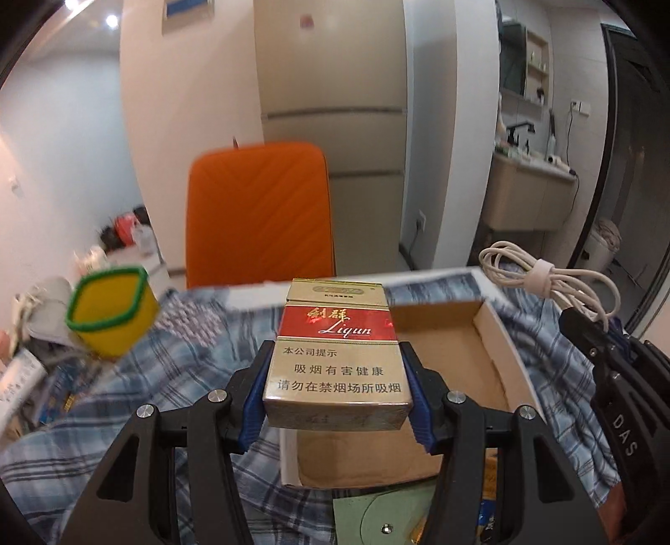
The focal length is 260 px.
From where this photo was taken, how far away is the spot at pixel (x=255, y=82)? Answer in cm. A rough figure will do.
98 cm.
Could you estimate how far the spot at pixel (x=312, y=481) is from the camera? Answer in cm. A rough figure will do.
17 cm, roughly.
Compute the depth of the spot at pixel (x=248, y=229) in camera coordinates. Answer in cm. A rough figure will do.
About 55 cm from the camera.
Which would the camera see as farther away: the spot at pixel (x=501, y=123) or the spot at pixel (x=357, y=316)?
The spot at pixel (x=501, y=123) is farther.
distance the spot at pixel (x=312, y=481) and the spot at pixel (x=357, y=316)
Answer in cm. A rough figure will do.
It comes to 16 cm.
